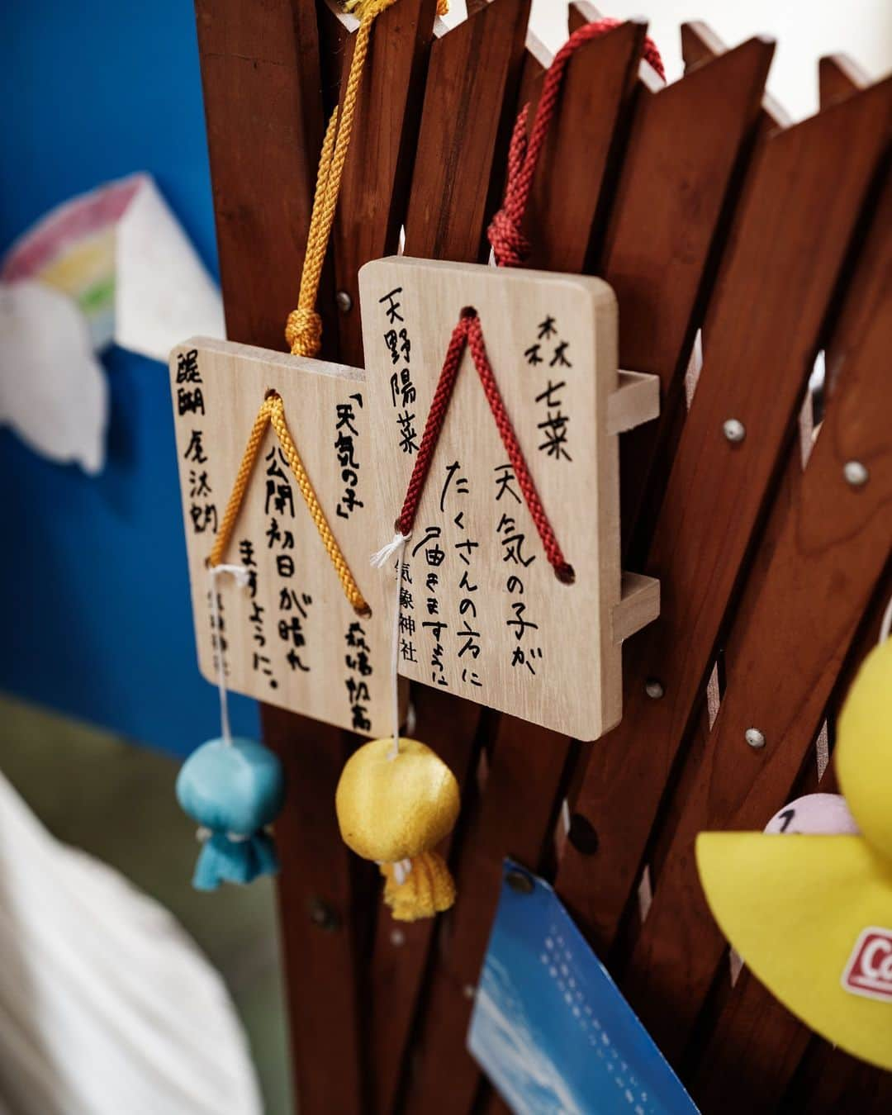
How much jaw opening does the hanging charm at (510, 461) require (m)?
Answer:
0.076 metres.
Straight-line distance, the red braided cord at (467, 321) to the white string at (395, 649) (m)?
Answer:
0.108 metres.
What's the distance from my viewpoint to the white string at (395, 649) (m)?
Answer:
0.499 metres.
The orange braided cord at (306, 488) is how far from the camera (m)?
Answer:
0.505 metres.
